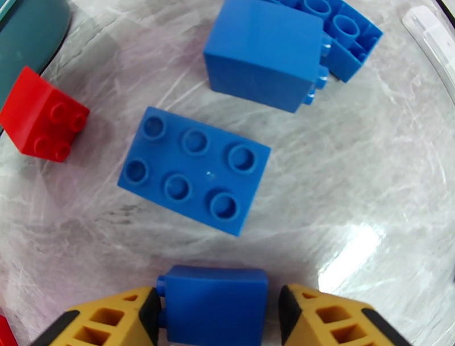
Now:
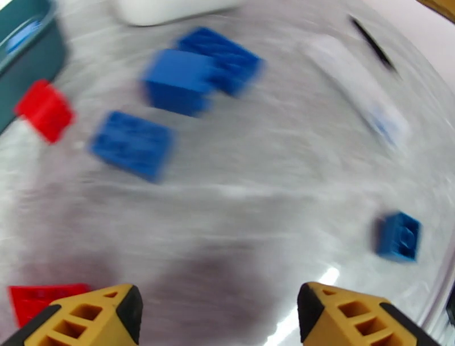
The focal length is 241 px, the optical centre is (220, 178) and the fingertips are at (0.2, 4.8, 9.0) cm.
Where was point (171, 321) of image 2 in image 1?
out of view
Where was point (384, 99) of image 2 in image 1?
out of view
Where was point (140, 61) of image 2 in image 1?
[184, 16]
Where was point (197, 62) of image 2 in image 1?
[308, 30]
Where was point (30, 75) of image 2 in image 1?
[18, 60]
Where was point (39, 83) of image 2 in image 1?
[27, 75]
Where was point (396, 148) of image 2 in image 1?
out of view
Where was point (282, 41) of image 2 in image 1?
[374, 0]
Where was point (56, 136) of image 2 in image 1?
[64, 151]
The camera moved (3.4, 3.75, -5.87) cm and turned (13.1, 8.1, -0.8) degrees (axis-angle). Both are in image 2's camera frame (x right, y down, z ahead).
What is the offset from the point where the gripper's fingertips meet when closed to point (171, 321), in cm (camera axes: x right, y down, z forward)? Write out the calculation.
In image 1: out of view, so can't triangulate
Estimated depth: about 12.2 cm
Right of the camera: about -3.0 cm
Down from the camera: about 8.6 cm
From the fingertips = (right, down, depth) - fingertips = (-3.0, 8.6, 12.2) - (0.2, 4.8, 9.0) = (-3.2, 3.8, 3.2) cm
Would closing now pinch that exact spot? no
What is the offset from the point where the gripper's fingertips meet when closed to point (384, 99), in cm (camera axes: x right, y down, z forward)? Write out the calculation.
In image 1: out of view, so can't triangulate
Estimated depth: about 16.6 cm
Right of the camera: about 14.7 cm
Down from the camera: about -7.0 cm
From the fingertips = (right, down, depth) - fingertips = (14.7, -7.0, 16.6) - (0.2, 4.8, 9.0) = (14.5, -11.8, 7.6) cm
Would closing now pinch that exact spot? no
